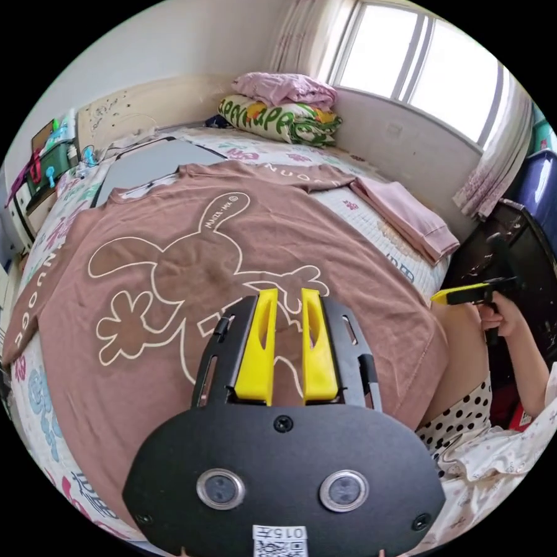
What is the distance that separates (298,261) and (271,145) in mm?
1040

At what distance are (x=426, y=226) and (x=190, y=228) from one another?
0.736 meters

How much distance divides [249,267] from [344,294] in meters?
0.156

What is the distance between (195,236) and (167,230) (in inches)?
2.69

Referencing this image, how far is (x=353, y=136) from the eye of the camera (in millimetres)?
1144

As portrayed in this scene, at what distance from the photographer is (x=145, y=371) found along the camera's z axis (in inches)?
6.20

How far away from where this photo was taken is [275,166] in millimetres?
628

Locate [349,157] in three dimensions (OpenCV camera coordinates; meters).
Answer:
(0.563, -0.992, 1.155)

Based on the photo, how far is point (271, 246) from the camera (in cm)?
30.3

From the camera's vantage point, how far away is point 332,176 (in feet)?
2.188

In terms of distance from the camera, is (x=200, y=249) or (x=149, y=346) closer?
(x=149, y=346)

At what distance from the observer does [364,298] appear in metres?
0.267

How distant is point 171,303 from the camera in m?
0.216

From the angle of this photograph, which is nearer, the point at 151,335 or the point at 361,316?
the point at 151,335

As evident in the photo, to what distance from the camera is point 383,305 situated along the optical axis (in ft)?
0.872

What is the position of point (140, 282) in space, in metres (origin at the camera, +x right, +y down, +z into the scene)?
(-0.216, 0.004, 0.225)

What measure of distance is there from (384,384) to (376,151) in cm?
161.5

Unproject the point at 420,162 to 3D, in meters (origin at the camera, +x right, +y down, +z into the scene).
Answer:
(1.001, -0.860, 0.837)

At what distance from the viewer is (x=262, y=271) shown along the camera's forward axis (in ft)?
0.881

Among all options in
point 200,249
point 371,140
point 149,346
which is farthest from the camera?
point 371,140

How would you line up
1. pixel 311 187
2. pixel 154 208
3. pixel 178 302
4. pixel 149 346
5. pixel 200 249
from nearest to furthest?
pixel 149 346 < pixel 178 302 < pixel 200 249 < pixel 154 208 < pixel 311 187

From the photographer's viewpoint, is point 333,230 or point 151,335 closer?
point 151,335

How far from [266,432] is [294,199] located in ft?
1.475
